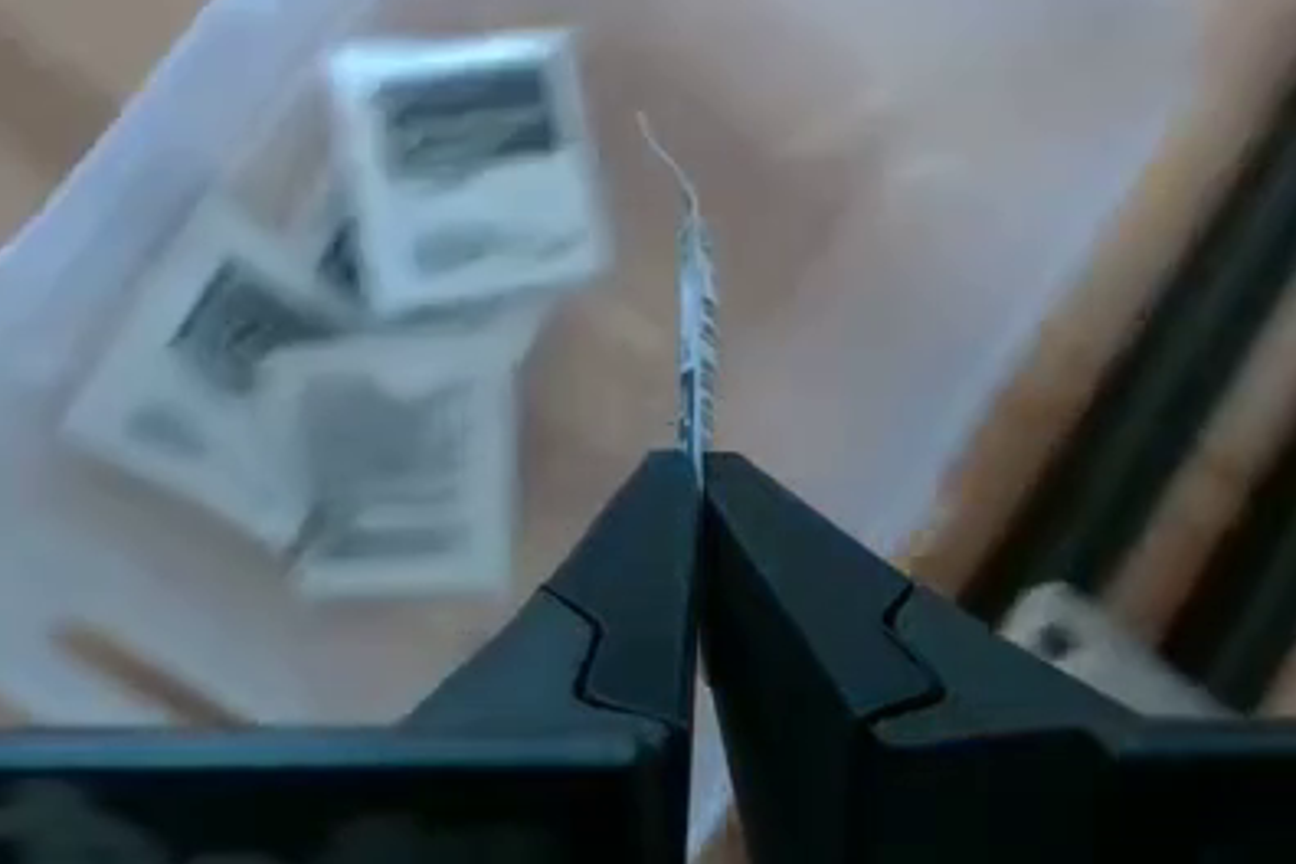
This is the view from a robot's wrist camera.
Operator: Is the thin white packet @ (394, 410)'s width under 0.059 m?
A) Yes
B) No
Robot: A)
